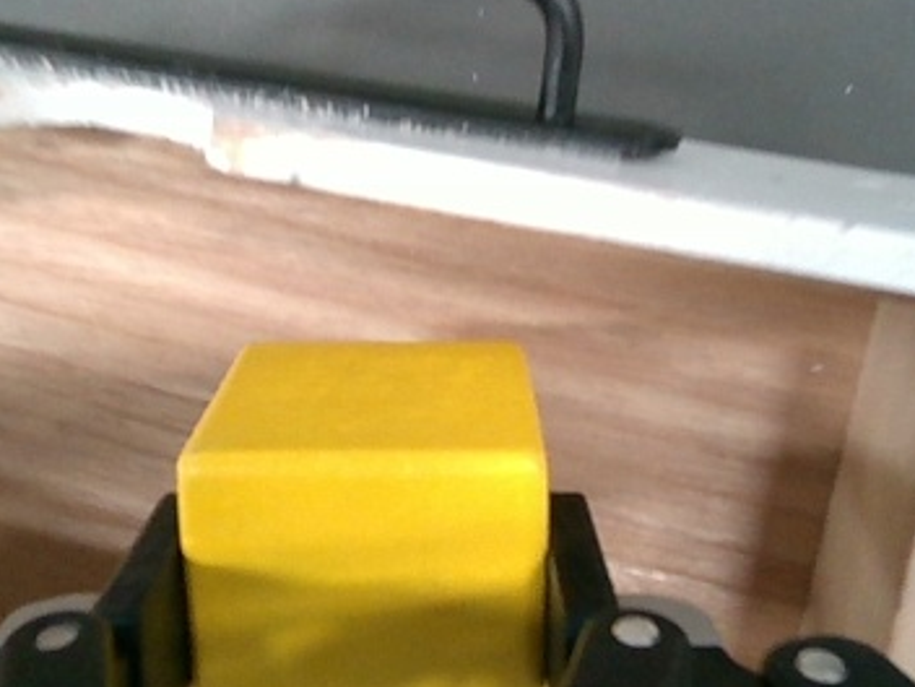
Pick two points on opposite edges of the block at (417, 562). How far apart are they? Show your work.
True size ≈ 4.8 cm
Opposite edges: (185, 562), (544, 562)
Size in pixels = 544 - 185 = 359 px
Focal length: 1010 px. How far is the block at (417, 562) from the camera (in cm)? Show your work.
Distance from the camera = focal length * true size / size in pixels = 1010 * 4.8 / 359 = 13.5 cm
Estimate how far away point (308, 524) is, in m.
0.134
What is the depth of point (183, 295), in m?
0.241
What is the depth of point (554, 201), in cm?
16.0
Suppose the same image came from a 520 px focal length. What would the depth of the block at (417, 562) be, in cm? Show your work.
Distance from the camera = focal length * true size / size in pixels = 520 * 4.8 / 359 = 7.0 cm
